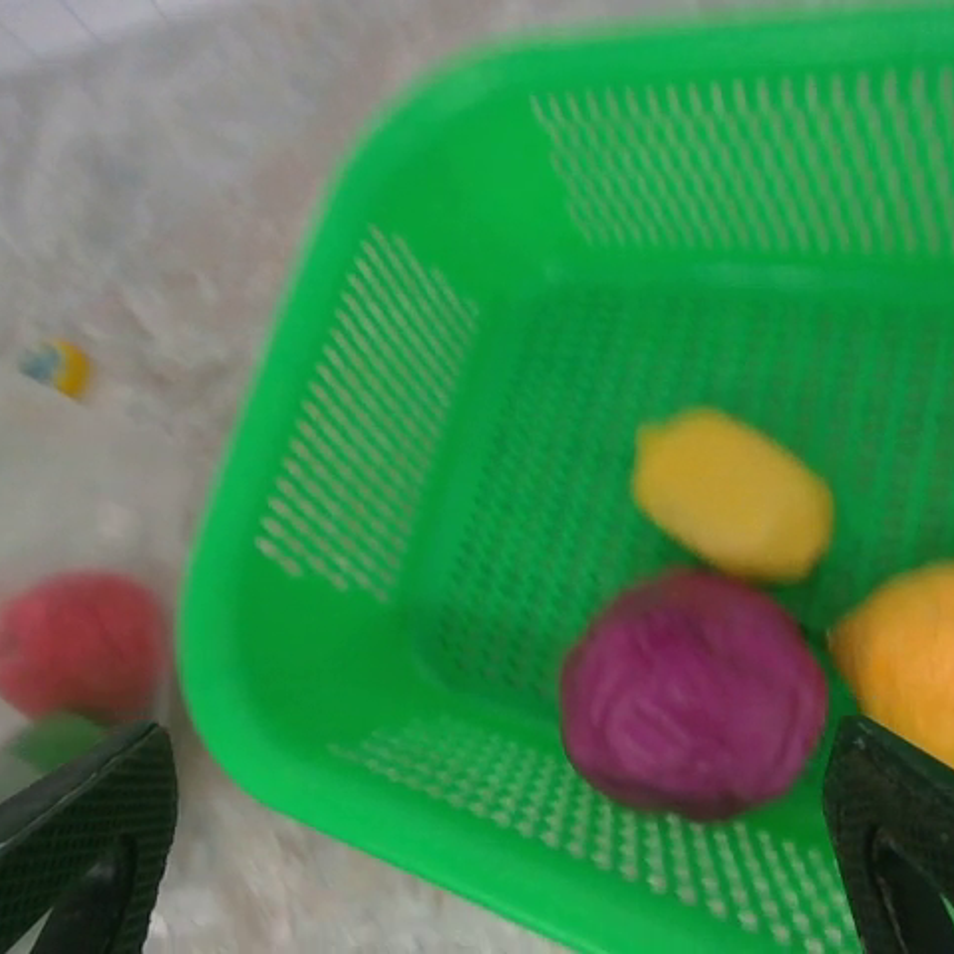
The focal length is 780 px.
Q1. Please report the left/right offset of the green basket near 821,227 from the gripper. Use millimeters. Use signs: + is right.
A1. 118

Q2. Looking at the wrist feed, should the fingers be moved up or down to point at the green basket near 821,227?
A2. up

Q3. Determine the axial distance between the fingertips and the green basket near 821,227. Use millimeters.
A3. 222

